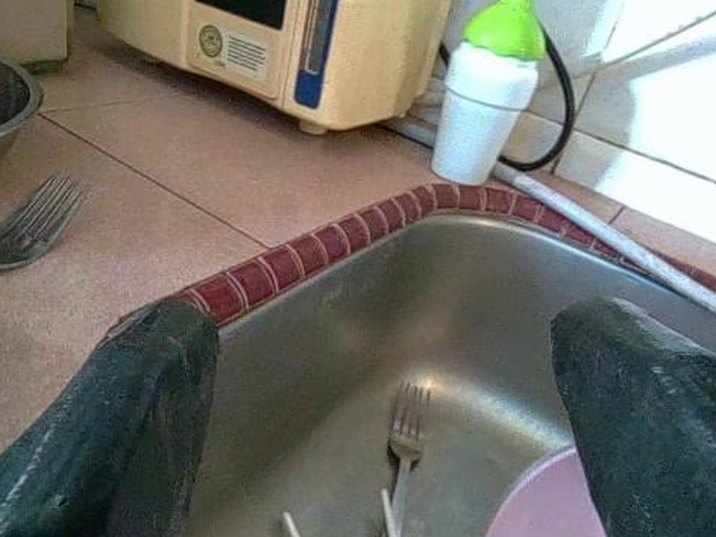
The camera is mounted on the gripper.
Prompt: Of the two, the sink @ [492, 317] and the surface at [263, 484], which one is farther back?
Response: the sink @ [492, 317]

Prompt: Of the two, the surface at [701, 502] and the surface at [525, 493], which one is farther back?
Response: the surface at [525, 493]

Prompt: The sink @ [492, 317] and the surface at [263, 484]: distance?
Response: 181 mm

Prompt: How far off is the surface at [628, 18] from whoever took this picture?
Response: 408 mm

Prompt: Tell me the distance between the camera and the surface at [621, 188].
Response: 441 mm

